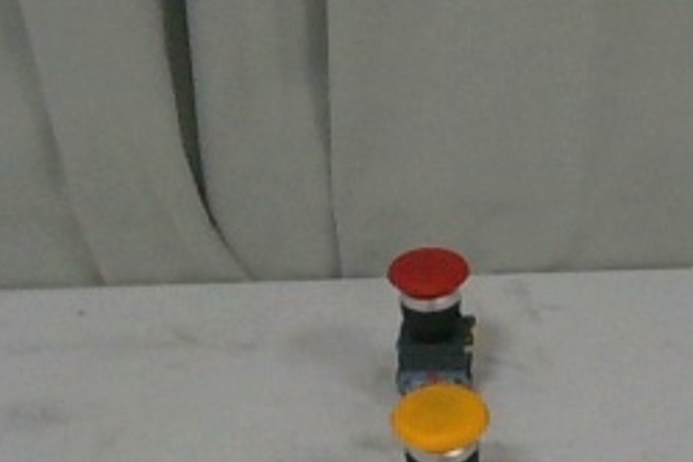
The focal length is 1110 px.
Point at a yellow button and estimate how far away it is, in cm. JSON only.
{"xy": [443, 418], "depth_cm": 42.8}
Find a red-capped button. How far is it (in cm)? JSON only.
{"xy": [424, 274], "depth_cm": 52.1}
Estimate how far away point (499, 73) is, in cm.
56.7
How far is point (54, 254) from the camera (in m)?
0.647
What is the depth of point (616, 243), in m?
0.642
